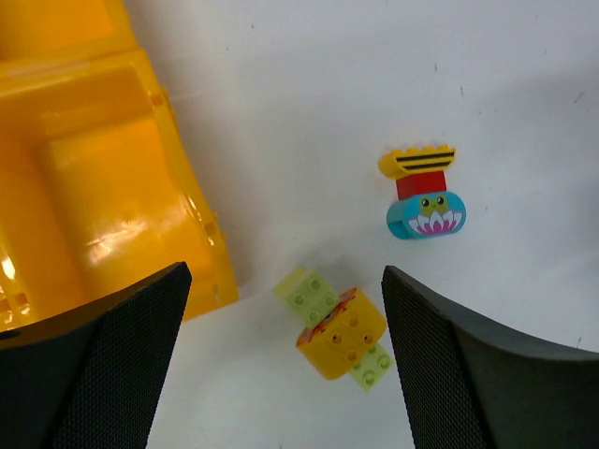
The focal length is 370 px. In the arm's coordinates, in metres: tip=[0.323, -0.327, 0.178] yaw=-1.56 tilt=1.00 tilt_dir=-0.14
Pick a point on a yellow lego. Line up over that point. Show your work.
Yellow lego: at (338, 343)
Going straight down, the gripper lands at: (246, 267)
Gap right in the image ~ 0.056 m
Gap up in the image ~ -0.050 m
Image right, in the arm's axes = (cos(yaw), sin(yaw)) = (cos(-1.56), sin(-1.56)) = (0.011, -1.000)
Image up, in the arm's axes = (-sin(yaw), cos(yaw)) = (1.000, 0.011)
Move = gap right * image right + gap up * image up = 0.056 * (0.011, -1.000) + (-0.050) * (1.000, 0.011) = (-0.049, -0.057) m
Target = tip + move = (0.323, -0.327) + (-0.049, -0.057) = (0.274, -0.384) m
Length of the move = sqrt((-0.049)**2 + (-0.057)**2) = 0.075 m
Lined up before moving (within 0.02 m)? 0.075 >= 0.02, so no
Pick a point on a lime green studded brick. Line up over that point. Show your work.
Lime green studded brick: at (371, 369)
Going straight down, the gripper lands at: (246, 267)
Gap right in the image ~ 0.088 m
Gap up in the image ~ -0.073 m
Image right, in the arm's axes = (cos(yaw), sin(yaw)) = (cos(-1.56), sin(-1.56)) = (0.011, -1.000)
Image up, in the arm's axes = (-sin(yaw), cos(yaw)) = (1.000, 0.011)
Move = gap right * image right + gap up * image up = 0.088 * (0.011, -1.000) + (-0.073) * (1.000, 0.011) = (-0.072, -0.089) m
Target = tip + move = (0.323, -0.327) + (-0.072, -0.089) = (0.251, -0.416) m
Length of the move = sqrt((-0.072)**2 + (-0.089)**2) = 0.114 m
Lined up before moving (within 0.02 m)? 0.114 >= 0.02, so no
